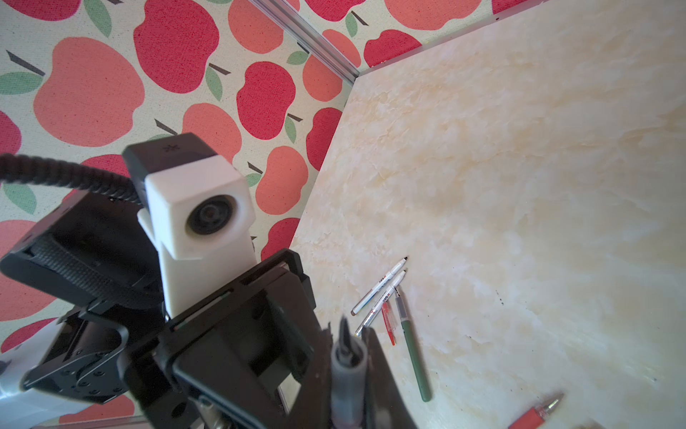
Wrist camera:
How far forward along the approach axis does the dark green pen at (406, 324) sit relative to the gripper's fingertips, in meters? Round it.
0.15 m.
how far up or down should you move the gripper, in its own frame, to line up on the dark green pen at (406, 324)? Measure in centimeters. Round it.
Down 18 cm.
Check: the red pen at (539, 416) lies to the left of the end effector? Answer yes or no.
No.
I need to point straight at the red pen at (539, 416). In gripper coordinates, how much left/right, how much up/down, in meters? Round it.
Right 0.16 m and down 0.15 m.
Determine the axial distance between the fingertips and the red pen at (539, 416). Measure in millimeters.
39 mm.
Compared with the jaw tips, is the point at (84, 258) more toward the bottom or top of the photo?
Top.
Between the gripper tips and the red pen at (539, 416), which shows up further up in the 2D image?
The gripper tips.
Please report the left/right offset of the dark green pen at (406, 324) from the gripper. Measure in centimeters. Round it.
Right 8 cm.
